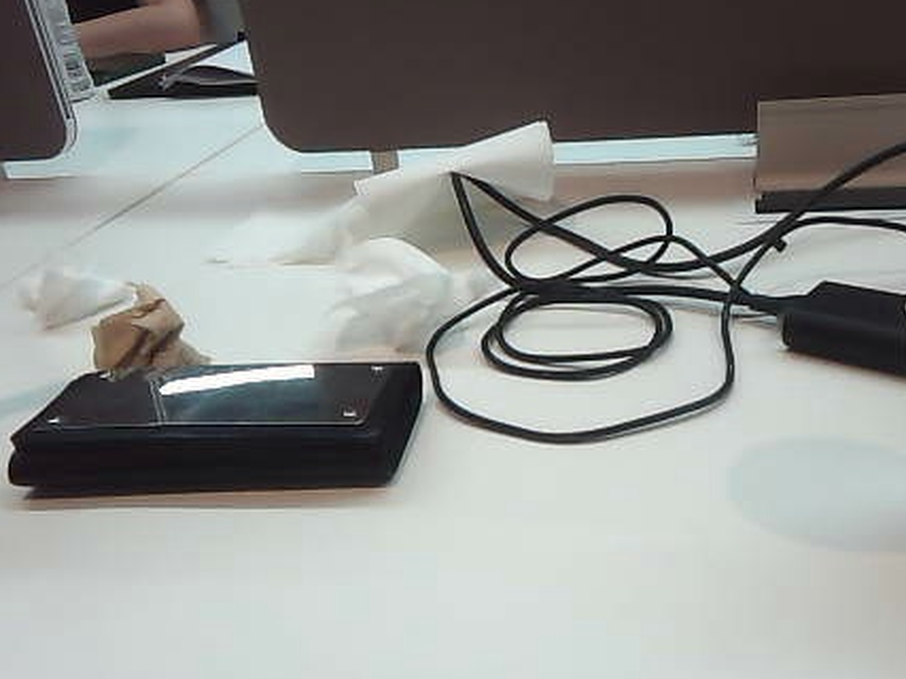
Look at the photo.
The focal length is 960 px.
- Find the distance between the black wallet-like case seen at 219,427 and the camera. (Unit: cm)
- 42.7 cm
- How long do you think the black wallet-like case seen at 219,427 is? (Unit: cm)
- 18.1 cm
